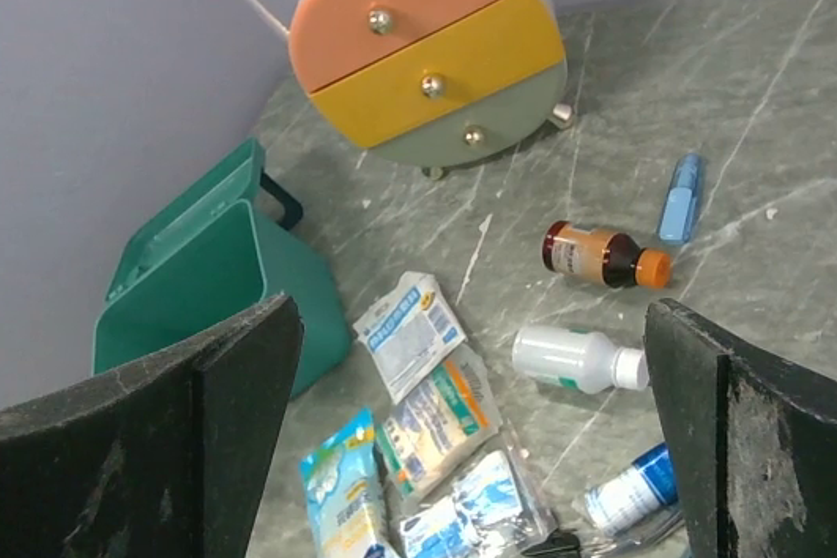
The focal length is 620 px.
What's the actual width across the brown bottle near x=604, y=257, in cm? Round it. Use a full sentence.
In reality, the brown bottle near x=604, y=257 is 4 cm wide.
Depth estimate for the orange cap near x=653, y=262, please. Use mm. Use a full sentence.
In camera coordinates, the orange cap near x=653, y=262 has a depth of 467 mm.
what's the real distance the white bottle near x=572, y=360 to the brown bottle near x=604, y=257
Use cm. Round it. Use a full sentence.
The Euclidean distance from the white bottle near x=572, y=360 to the brown bottle near x=604, y=257 measures 8 cm.
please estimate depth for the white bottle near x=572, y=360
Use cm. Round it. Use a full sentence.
The camera sees the white bottle near x=572, y=360 at a depth of 45 cm.
